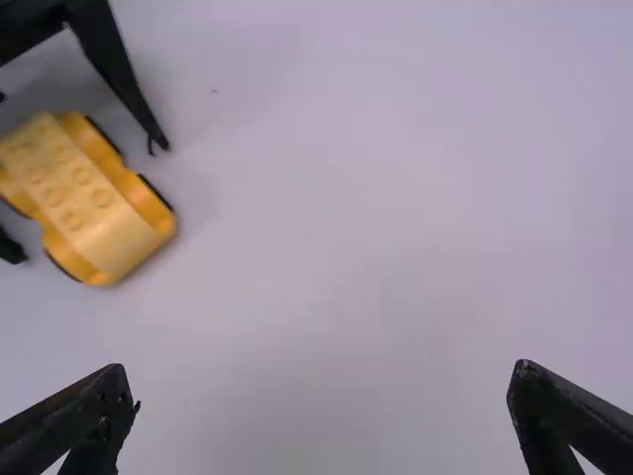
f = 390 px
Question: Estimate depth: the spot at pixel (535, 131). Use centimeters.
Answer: 25.7 cm.

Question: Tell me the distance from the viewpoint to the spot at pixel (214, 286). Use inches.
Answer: 8.5 in.

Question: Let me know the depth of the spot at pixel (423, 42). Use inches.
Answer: 10.6 in.

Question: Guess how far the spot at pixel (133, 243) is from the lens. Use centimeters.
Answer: 19.1 cm.

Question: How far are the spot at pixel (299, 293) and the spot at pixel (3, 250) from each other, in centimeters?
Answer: 15.3 cm.

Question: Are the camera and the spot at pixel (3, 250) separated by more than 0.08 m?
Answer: Yes.

